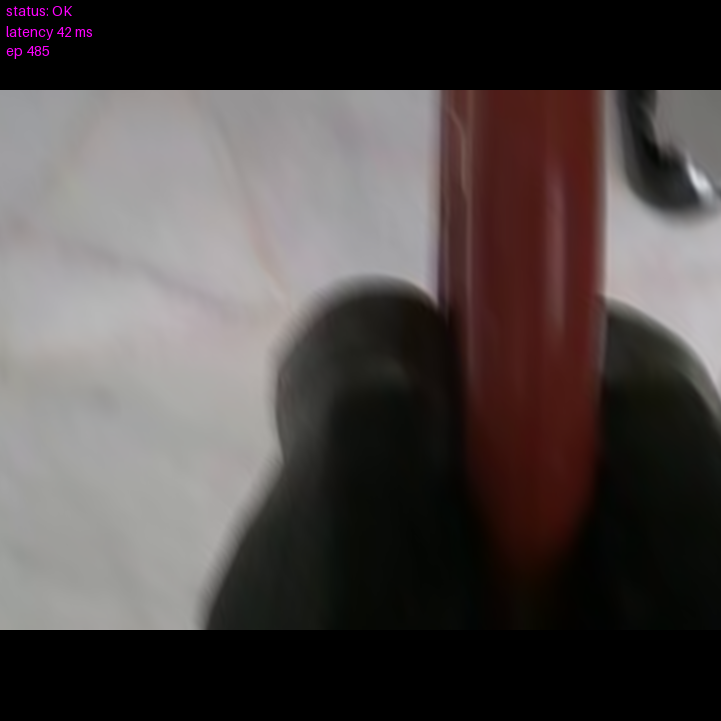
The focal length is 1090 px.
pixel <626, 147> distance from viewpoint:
60.1 cm.
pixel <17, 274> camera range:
69.5 cm.
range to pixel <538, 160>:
6.2 cm.
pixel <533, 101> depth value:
6.1 cm.
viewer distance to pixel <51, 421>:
73.7 cm.
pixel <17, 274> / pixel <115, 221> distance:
7.8 cm.
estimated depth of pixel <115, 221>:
67.1 cm.
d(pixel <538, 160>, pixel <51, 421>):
71.1 cm.
